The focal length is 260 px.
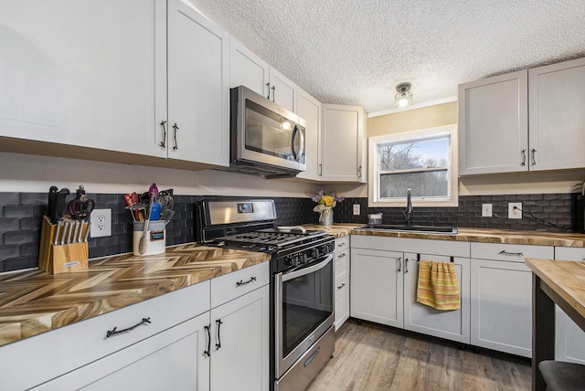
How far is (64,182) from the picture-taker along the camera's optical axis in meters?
1.16

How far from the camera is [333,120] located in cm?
273

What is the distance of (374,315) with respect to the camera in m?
2.32

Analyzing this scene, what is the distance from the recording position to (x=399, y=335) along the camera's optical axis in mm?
2264

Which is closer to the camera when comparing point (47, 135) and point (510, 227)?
point (47, 135)

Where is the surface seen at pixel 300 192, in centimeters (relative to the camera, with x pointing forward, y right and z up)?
(291, 9, 4)

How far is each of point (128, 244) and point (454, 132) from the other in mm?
2943

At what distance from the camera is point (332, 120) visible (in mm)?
2729

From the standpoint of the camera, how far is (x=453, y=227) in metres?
2.56

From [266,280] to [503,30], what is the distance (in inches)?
83.9

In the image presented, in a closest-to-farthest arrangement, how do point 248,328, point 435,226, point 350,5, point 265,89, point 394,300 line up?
point 248,328, point 350,5, point 265,89, point 394,300, point 435,226

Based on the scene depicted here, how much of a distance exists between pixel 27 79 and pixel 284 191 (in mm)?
1998

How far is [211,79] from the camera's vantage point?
1438 mm

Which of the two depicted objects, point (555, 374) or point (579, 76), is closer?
point (555, 374)

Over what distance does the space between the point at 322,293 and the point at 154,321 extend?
1.20 metres

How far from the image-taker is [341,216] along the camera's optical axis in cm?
315

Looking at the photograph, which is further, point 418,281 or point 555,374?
point 418,281

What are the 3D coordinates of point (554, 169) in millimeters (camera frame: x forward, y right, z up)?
(1977, 2014, 200)

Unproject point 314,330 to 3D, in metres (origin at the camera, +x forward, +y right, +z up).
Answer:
(1.68, 0.15, -0.88)

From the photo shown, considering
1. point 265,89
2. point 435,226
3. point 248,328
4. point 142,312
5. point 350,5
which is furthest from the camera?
point 435,226

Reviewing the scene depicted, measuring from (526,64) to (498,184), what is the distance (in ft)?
3.28

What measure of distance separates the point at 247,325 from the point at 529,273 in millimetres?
1945

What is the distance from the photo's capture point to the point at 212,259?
3.95 feet
